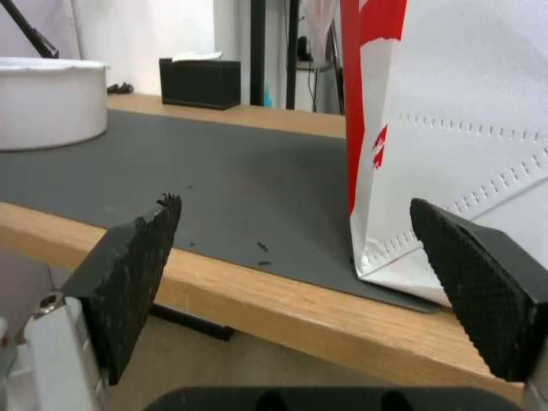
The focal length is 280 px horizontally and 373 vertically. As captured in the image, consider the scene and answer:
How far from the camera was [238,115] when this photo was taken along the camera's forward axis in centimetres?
73.6

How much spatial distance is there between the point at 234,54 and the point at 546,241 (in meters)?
0.992

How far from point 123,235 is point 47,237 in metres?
0.265

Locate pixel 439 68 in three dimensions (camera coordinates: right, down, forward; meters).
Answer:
(0.107, -0.067, 0.176)

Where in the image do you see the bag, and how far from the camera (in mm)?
(456, 113), 178 mm

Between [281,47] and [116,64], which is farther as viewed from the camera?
[281,47]

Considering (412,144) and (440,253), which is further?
(412,144)

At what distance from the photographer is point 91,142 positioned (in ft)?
1.665

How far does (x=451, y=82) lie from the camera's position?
17.6 centimetres

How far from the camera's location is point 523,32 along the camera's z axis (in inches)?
6.19

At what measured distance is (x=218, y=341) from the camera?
1.300 m

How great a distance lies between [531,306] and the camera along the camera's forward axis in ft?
0.230

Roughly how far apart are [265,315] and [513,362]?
0.520 feet

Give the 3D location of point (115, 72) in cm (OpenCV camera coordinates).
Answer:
(-57.2, -35.9, 98.1)

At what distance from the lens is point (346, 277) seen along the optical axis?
0.772 ft

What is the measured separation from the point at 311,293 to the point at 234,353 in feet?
3.747

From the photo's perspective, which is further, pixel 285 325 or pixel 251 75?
pixel 251 75

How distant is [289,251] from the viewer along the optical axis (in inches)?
10.37
